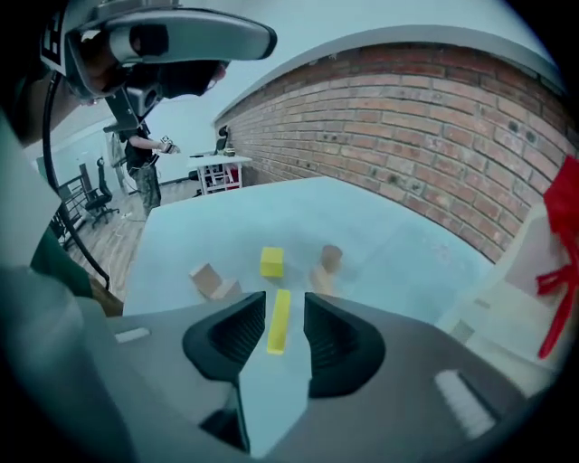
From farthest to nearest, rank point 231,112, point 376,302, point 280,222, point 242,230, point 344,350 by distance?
point 231,112
point 280,222
point 242,230
point 376,302
point 344,350

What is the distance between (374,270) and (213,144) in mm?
4135

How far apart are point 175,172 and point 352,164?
4.040 metres

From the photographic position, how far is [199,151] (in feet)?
9.572

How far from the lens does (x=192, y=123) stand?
2.506m

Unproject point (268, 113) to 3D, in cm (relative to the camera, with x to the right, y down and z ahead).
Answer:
(-16.2, -101.7, 100.0)

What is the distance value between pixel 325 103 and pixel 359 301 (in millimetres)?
887

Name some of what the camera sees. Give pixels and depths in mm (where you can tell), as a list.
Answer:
- wooden block [213,283]: 157 mm
- yellow cube [272,263]: 177 mm
- long yellow block [279,319]

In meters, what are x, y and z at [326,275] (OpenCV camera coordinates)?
(0.053, 0.063, 0.176)

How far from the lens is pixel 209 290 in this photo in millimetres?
152

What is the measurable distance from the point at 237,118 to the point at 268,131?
97.9cm

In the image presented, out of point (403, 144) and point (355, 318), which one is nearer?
point (355, 318)

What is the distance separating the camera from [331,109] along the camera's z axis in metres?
0.566

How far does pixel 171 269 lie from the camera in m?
0.180

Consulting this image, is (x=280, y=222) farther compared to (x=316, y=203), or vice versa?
(x=316, y=203)

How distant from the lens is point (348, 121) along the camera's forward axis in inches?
20.70

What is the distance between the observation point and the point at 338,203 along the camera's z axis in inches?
16.71

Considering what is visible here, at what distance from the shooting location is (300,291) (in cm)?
17.4
